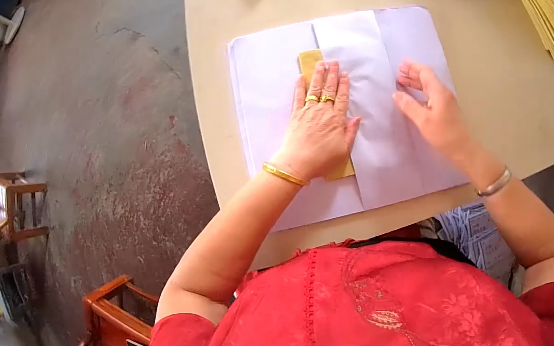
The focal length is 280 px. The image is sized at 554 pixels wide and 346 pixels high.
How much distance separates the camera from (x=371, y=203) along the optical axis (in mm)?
378

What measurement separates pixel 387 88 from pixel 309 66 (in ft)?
0.386

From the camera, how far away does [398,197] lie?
37.5 centimetres

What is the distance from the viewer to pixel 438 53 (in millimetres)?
354

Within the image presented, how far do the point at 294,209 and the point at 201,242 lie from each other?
0.138m

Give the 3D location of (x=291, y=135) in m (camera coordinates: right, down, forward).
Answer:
(0.018, -0.048, 0.363)

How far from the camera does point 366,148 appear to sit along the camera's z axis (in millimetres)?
377

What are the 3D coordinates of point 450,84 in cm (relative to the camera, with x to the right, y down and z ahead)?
(25.4, -13.5, 35.2)

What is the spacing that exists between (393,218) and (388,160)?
85 millimetres

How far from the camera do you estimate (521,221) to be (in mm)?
252

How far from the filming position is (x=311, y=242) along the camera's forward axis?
399mm

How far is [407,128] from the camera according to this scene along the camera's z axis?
1.212 feet

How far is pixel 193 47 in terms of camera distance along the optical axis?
432 mm

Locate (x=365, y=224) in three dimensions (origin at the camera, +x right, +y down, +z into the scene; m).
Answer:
(0.125, 0.074, 0.387)

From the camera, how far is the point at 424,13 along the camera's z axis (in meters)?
0.361

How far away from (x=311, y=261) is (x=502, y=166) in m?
0.254

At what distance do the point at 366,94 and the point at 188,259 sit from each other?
12.75 inches

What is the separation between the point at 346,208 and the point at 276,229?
0.104m
